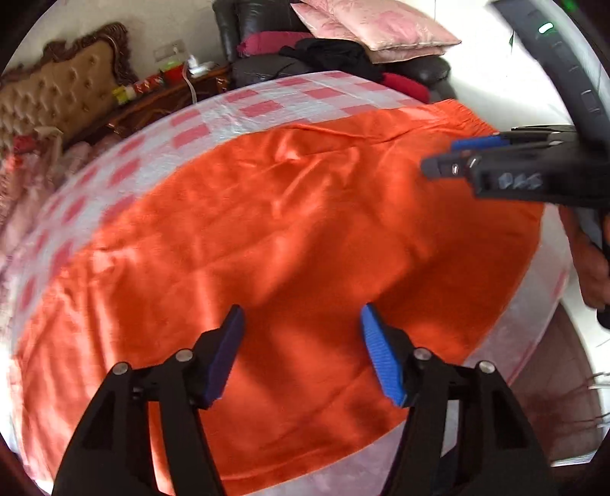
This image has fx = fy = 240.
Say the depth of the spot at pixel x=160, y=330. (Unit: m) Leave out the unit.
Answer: 0.116
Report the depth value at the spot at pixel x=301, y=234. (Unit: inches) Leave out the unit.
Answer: 5.4
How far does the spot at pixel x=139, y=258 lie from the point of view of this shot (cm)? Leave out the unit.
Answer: 14.4
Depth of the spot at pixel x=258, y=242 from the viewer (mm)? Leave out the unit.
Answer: 143
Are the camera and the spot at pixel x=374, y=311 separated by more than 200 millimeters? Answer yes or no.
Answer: no
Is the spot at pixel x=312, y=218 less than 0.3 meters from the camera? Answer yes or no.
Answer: yes
